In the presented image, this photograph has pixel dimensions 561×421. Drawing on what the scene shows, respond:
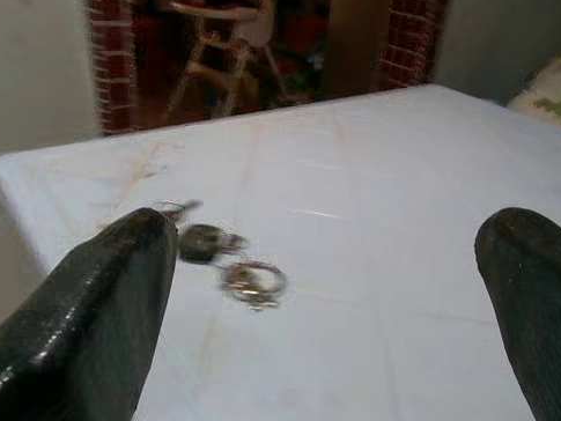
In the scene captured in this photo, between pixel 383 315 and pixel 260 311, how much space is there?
0.081m

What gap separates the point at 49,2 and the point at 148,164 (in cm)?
51.9

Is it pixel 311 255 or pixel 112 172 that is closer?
pixel 311 255

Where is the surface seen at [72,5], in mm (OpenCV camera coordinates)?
(-363, -358, 824)

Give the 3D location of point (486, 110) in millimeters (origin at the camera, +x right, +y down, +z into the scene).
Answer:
(384, -187, 857)

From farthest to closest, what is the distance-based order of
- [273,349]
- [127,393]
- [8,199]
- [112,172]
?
1. [112,172]
2. [8,199]
3. [273,349]
4. [127,393]

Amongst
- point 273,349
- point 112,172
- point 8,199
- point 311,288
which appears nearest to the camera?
point 273,349

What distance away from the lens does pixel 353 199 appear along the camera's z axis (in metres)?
0.452

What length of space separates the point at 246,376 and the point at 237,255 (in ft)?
0.376

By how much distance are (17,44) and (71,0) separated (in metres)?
0.119

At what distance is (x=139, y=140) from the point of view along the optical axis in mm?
543

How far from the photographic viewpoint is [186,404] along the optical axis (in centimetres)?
23.8

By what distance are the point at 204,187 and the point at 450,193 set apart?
0.827ft

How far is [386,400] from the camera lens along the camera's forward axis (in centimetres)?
24.7

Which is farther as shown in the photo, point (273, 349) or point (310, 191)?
point (310, 191)

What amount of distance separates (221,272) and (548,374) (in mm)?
275

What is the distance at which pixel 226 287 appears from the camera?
1.049 feet

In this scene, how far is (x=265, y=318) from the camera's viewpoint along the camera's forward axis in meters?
0.297

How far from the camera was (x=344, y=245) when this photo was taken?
1.239ft

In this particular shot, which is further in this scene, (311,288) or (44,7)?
(44,7)

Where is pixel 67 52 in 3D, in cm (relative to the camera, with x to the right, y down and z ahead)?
(-38.0, -28.2, 84.3)

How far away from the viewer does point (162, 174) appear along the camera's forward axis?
0.471 metres

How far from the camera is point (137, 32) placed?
0.865m
